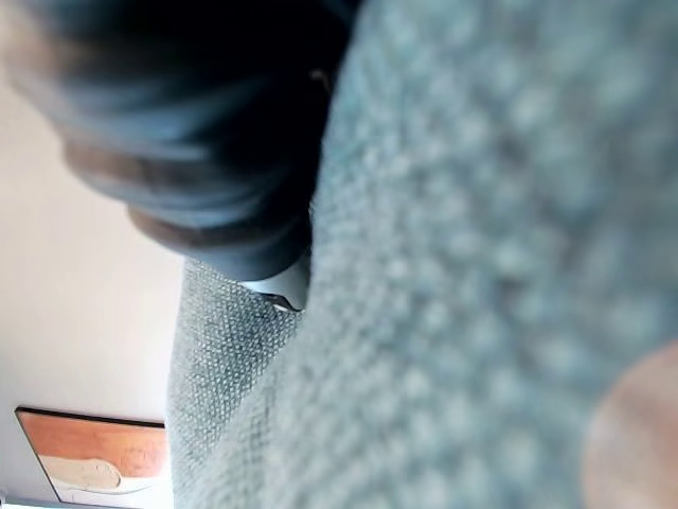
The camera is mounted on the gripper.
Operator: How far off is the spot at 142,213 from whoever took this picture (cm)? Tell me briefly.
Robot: The estimated depth of the spot at 142,213 from the camera is 7.0 centimeters.
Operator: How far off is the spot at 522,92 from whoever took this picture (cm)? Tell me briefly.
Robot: The estimated depth of the spot at 522,92 from the camera is 4.9 centimeters.
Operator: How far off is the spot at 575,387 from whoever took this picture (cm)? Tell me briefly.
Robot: The estimated depth of the spot at 575,387 from the camera is 4.8 centimeters.
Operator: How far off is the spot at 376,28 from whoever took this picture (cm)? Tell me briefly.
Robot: The estimated depth of the spot at 376,28 from the camera is 7.2 centimeters.
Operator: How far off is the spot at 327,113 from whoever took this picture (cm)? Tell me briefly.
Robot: The estimated depth of the spot at 327,113 from the camera is 7.0 centimeters.
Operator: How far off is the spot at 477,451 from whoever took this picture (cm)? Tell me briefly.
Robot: The estimated depth of the spot at 477,451 from the camera is 5.1 centimeters.
